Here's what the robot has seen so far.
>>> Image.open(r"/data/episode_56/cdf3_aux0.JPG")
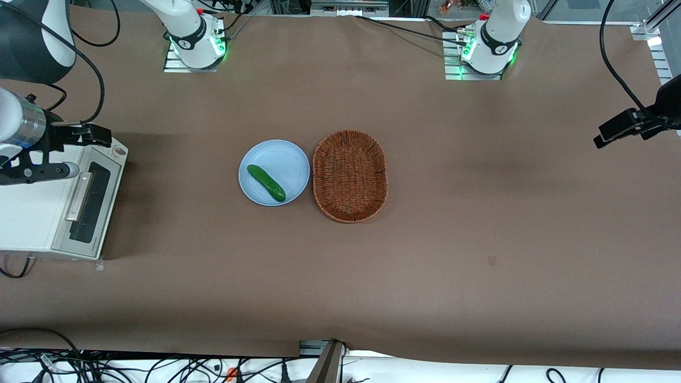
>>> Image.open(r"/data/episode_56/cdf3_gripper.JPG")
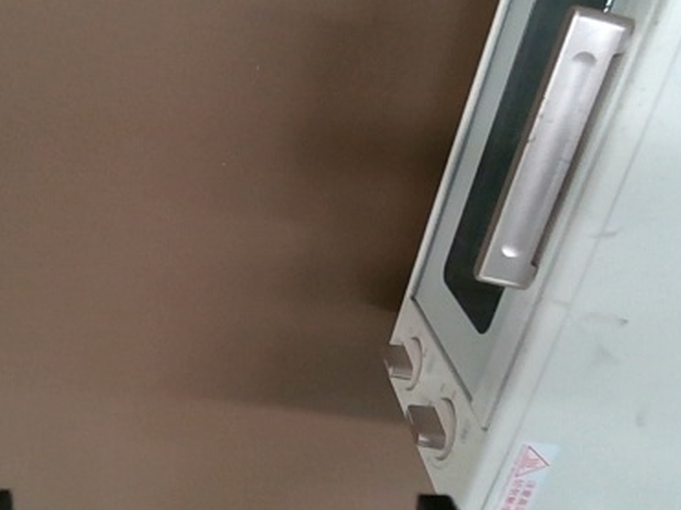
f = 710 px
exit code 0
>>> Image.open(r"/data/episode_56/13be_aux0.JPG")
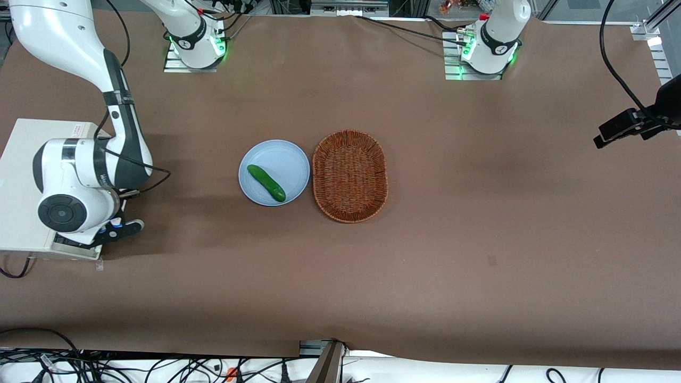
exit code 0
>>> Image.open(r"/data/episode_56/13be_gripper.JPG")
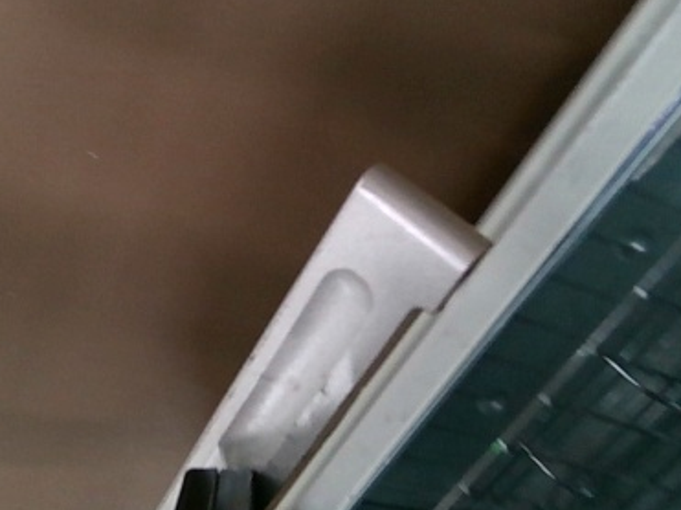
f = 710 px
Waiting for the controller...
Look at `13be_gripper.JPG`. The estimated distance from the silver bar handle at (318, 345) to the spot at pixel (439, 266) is 34mm.
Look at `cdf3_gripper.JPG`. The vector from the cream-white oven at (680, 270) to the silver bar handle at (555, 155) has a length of 84mm.
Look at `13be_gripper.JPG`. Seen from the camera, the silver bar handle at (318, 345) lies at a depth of 150mm.
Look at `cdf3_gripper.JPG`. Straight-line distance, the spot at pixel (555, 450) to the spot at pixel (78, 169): 353mm.
